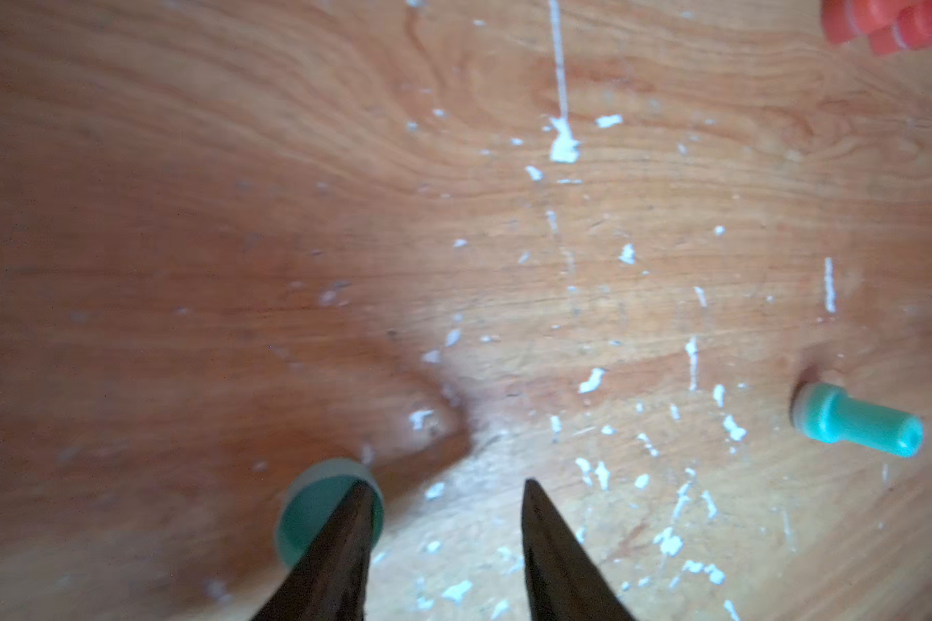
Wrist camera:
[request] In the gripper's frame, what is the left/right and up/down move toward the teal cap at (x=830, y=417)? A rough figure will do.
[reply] right by 18 cm, down by 3 cm
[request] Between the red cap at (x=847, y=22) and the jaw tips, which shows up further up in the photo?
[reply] the red cap at (x=847, y=22)
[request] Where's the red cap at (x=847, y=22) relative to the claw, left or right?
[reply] right
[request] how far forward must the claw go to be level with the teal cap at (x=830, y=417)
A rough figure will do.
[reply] 6 cm
